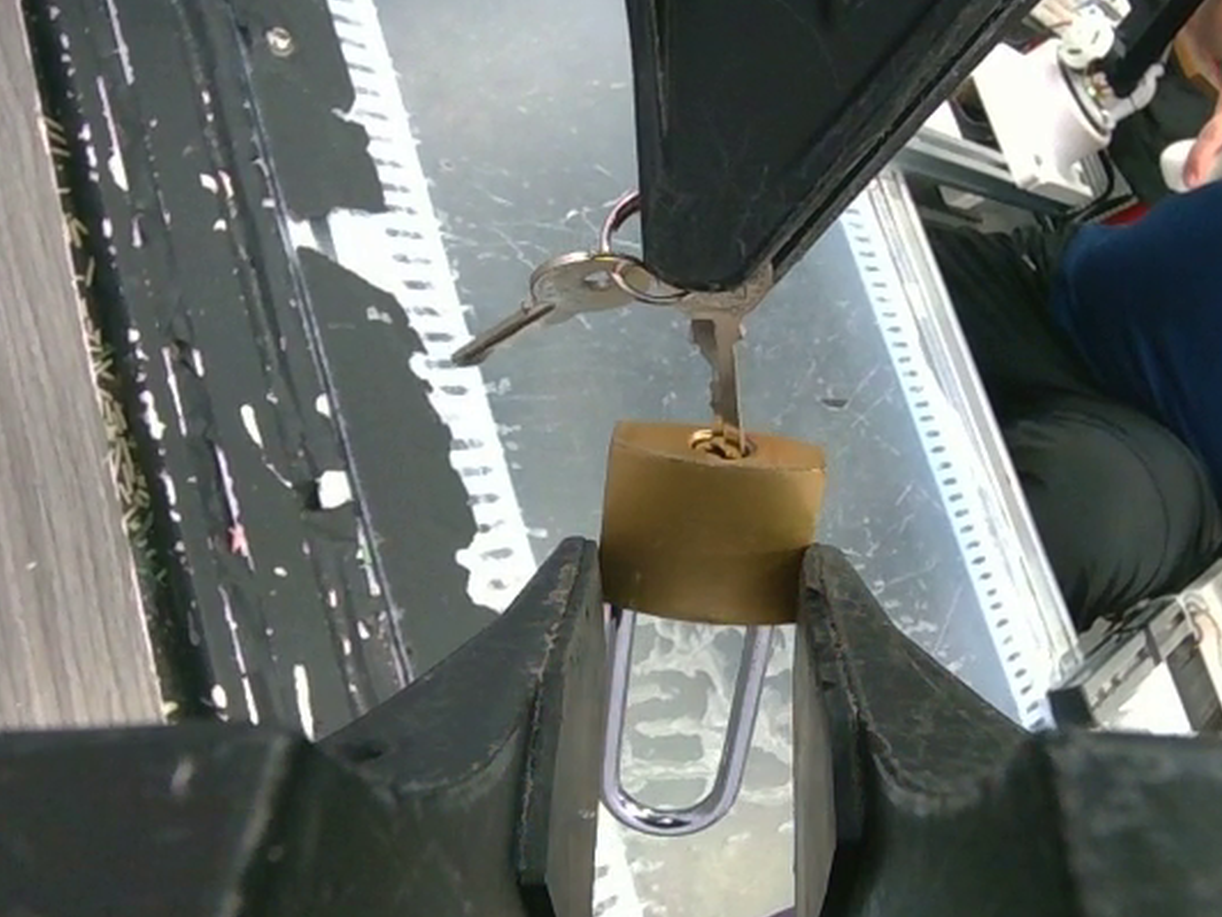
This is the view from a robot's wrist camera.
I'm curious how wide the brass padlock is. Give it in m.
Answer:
Somewhere near 0.030 m.
